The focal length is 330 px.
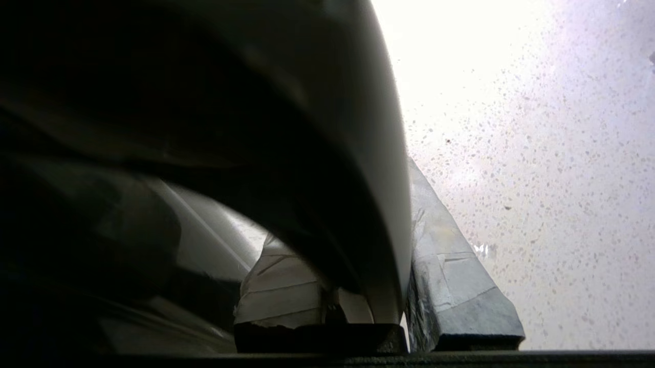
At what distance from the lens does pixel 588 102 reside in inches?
13.37

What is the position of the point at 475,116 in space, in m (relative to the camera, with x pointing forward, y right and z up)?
(0.336, 0.151, 0.072)

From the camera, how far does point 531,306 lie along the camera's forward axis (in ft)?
0.839

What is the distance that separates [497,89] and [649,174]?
0.521 ft

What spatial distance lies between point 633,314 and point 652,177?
0.444 ft

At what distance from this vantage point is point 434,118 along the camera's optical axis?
1.104 feet

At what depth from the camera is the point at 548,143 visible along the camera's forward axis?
1.047ft

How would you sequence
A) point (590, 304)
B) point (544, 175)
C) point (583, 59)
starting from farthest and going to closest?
point (583, 59) → point (544, 175) → point (590, 304)

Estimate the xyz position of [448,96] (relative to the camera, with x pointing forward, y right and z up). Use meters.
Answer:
(0.348, 0.127, 0.096)

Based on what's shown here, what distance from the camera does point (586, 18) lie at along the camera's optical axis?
0.394 meters

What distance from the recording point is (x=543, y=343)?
0.802ft

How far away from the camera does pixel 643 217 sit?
11.18 inches

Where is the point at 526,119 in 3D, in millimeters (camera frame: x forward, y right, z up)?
(332, 202, 68)

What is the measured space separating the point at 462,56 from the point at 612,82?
160 millimetres

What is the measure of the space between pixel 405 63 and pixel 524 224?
0.695 ft

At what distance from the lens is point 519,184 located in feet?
0.988

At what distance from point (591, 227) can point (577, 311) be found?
0.076 m

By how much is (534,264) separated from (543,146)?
122 millimetres

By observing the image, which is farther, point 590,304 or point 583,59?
point 583,59

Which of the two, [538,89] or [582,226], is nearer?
[582,226]

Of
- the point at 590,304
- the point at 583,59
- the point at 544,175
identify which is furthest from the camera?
the point at 583,59

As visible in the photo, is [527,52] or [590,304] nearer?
[590,304]

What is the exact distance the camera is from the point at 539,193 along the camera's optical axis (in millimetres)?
296
